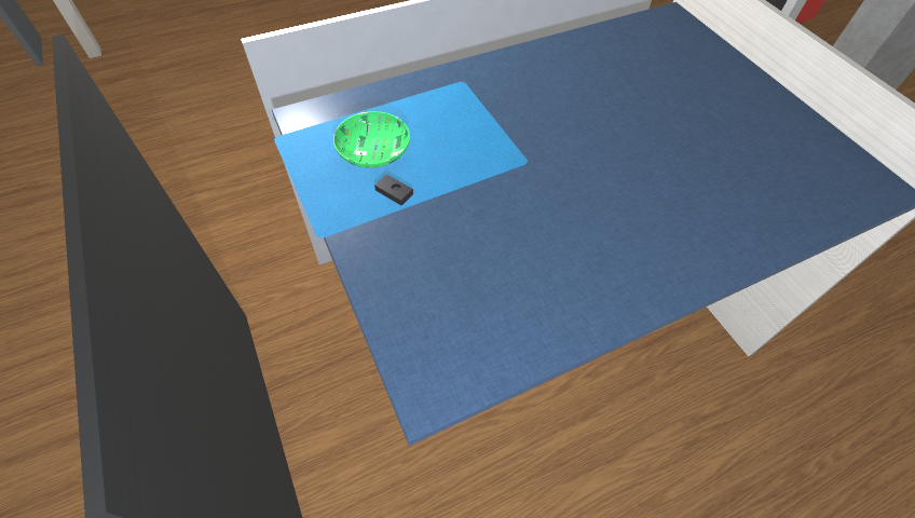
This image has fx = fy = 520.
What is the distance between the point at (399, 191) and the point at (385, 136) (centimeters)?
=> 19
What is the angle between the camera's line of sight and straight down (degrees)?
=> 35
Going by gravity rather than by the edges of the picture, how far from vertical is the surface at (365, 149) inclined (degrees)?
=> 90
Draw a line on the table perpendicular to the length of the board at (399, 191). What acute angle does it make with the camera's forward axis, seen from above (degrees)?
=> 36
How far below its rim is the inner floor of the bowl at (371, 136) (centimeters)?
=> 4
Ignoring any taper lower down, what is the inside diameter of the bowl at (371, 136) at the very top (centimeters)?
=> 17
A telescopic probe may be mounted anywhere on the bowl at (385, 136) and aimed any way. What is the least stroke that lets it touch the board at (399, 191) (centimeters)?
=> 2
